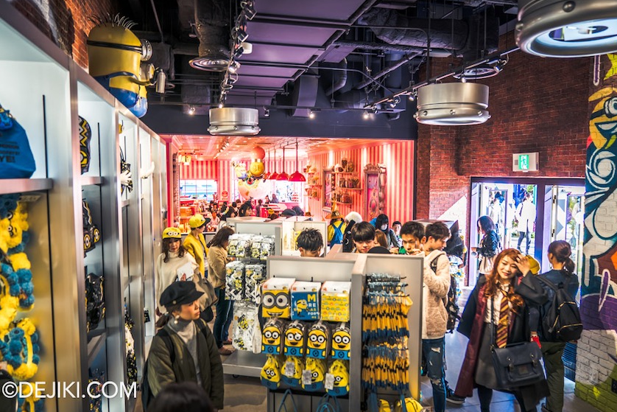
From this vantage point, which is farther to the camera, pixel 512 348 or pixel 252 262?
pixel 252 262

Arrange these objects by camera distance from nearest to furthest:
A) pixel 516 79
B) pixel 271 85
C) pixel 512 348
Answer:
pixel 512 348, pixel 271 85, pixel 516 79

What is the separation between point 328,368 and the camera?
306 cm

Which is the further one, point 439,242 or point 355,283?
point 439,242

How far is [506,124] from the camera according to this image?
7.65 m

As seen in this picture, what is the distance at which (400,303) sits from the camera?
2944 mm

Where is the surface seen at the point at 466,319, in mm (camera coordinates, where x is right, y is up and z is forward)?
(1350, -969, 3809)

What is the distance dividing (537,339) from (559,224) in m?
3.72

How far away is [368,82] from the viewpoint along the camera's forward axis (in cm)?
857

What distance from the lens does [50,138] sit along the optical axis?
2.07 meters

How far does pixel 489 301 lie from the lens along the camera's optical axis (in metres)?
3.57

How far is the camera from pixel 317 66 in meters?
7.92

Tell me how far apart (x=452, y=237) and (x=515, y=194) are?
1.60 meters

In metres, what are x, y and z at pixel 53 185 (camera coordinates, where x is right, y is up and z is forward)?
(-1.19, 0.10, 2.08)

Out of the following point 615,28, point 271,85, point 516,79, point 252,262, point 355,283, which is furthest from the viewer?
point 516,79

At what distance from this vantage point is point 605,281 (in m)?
4.32

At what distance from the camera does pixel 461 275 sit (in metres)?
7.83

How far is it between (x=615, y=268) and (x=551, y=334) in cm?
94

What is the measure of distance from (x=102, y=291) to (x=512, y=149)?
677cm

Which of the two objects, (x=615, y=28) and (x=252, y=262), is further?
(x=252, y=262)

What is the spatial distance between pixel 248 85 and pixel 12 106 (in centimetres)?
449

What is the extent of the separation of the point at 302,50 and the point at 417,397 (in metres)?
3.24

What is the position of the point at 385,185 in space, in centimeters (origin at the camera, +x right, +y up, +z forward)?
(192, 51, 1109)
